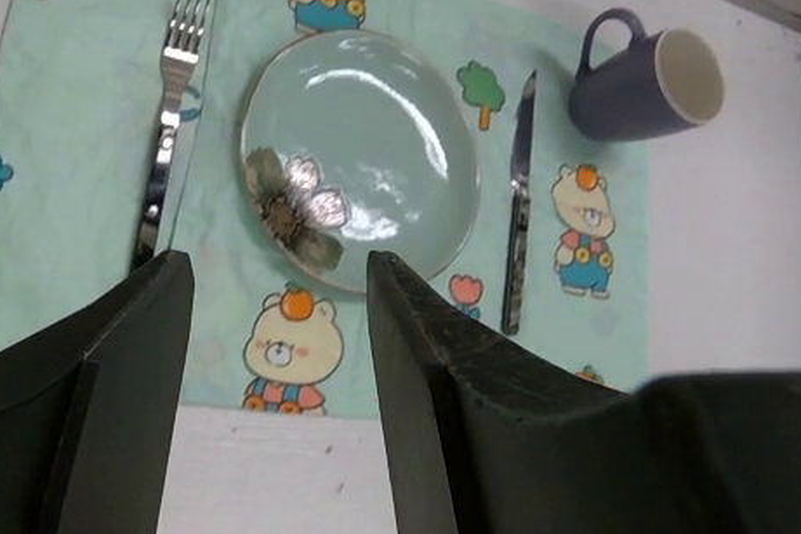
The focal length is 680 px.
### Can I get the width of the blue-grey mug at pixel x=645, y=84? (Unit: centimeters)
11.8 cm.

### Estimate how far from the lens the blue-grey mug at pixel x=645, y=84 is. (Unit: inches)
20.9 in.

